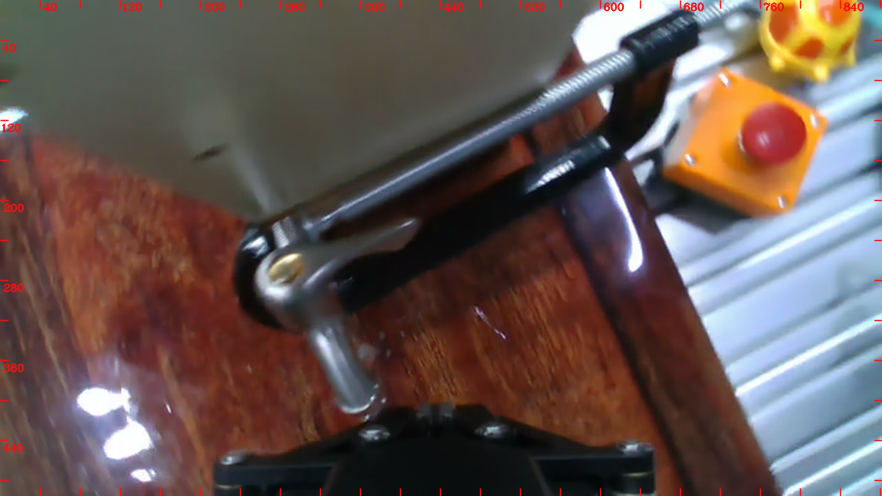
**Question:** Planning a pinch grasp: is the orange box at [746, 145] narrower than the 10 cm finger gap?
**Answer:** yep

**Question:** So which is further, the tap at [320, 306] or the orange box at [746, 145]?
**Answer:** orange box

